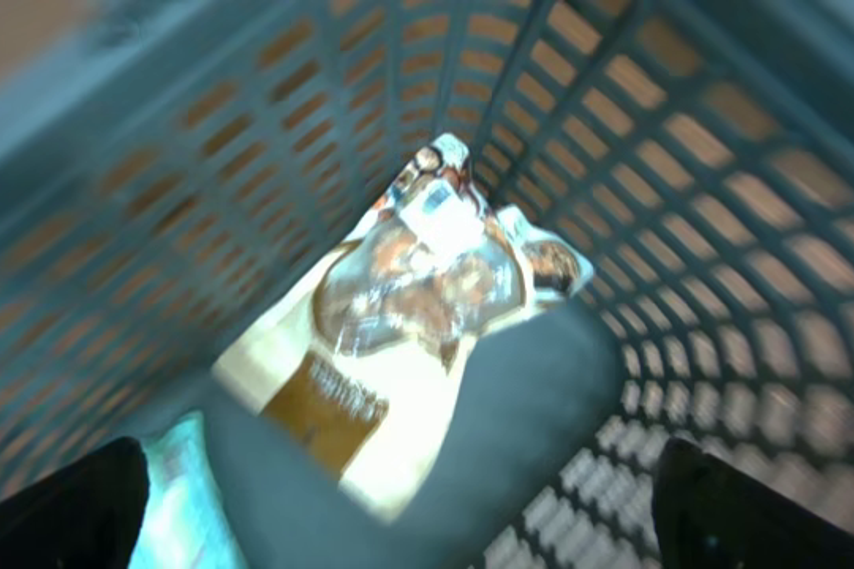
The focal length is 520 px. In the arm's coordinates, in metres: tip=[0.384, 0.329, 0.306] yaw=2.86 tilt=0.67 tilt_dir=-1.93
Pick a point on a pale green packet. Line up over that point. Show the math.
Pale green packet: pixel (185, 539)
Going straight down, the gripper lands at: (367, 413)
Error right in the image ≈ -0.111 m
Error up in the image ≈ -0.077 m
Image right, in the arm's axes = (cos(yaw), sin(yaw)) = (cos(2.86), sin(2.86)) = (-0.961, 0.278)
Image up, in the arm's axes = (-sin(yaw), cos(yaw)) = (-0.278, -0.961)
Move = error right × image right + error up × image up = -0.111 × (-0.961, 0.278) + (-0.077) × (-0.278, -0.961) = (0.128, 0.043) m
Goal = tip + move = (0.384, 0.329) + (0.128, 0.043) = (0.512, 0.372) m
Length of the move = √(0.128² + 0.043²) = 0.135 m
Lined up before the move (within 0.02 m)? 0.135 ≥ 0.02, so no
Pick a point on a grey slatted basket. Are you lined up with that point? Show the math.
Grey slatted basket: pixel (111, 220)
Going straight down, the gripper lands at: (367, 413)
Error right in the image ≈ -0.094 m
Error up in the image ≈ 0.073 m
Image right, in the arm's axes = (cos(yaw), sin(yaw)) = (cos(2.86), sin(2.86)) = (-0.961, 0.278)
Image up, in the arm's axes = (-sin(yaw), cos(yaw)) = (-0.278, -0.961)
Move = error right × image right + error up × image up = -0.094 × (-0.961, 0.278) + 0.073 × (-0.278, -0.961) = (0.070, -0.096) m
Goal = tip + move = (0.384, 0.329) + (0.070, -0.096) = (0.454, 0.233) m
Length of the move = √(0.070² + (-0.096)²) = 0.119 m
Lined up (within 0.02 m)? 0.119 ≥ 0.02, so no
